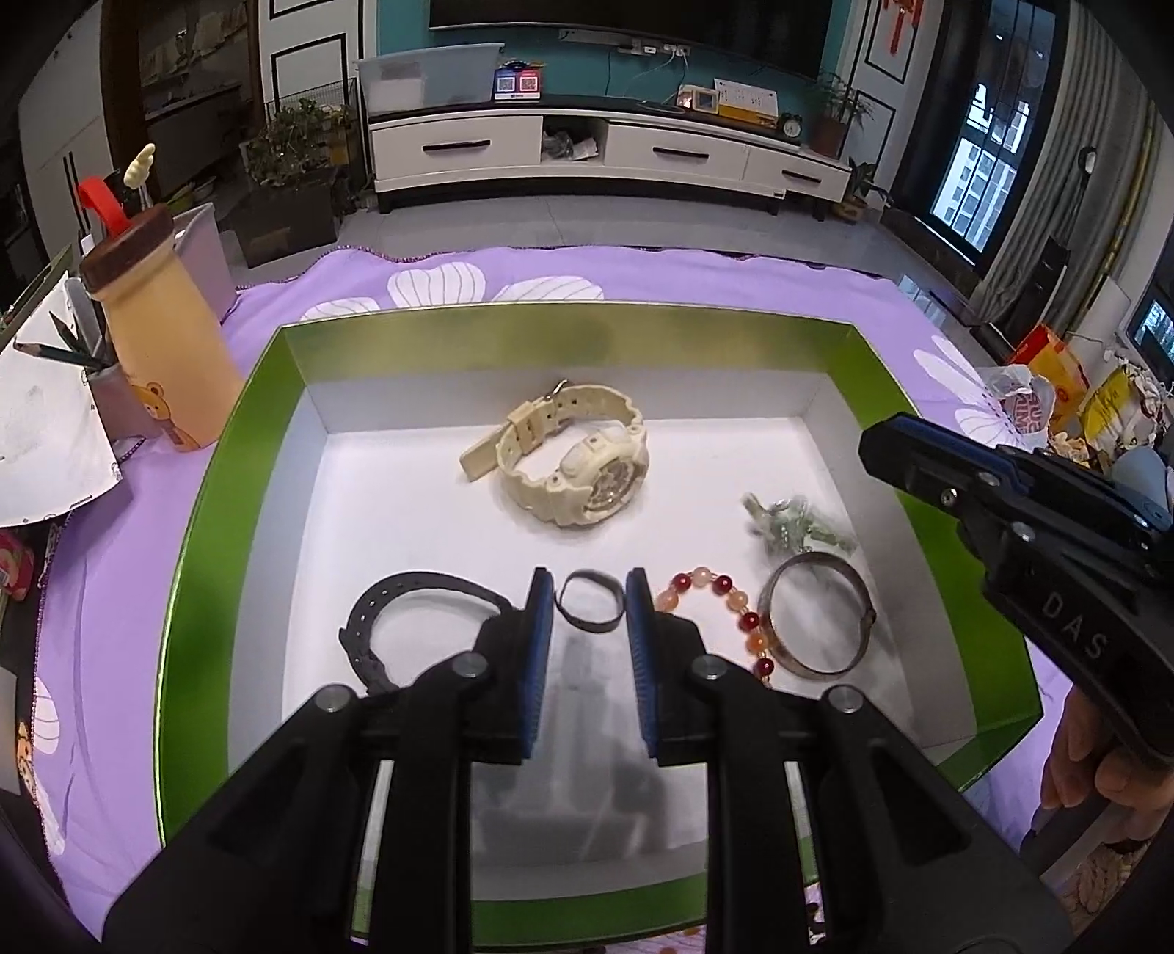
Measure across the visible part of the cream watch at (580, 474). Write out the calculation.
Real size ≈ 6.3 cm
Opposite edges: (521, 405), (613, 513)
Size in the image = √((613 - 521)² + (513 - 405)²) = 142 px
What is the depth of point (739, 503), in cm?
20.9
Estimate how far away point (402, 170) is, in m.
1.240
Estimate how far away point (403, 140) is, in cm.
114.7
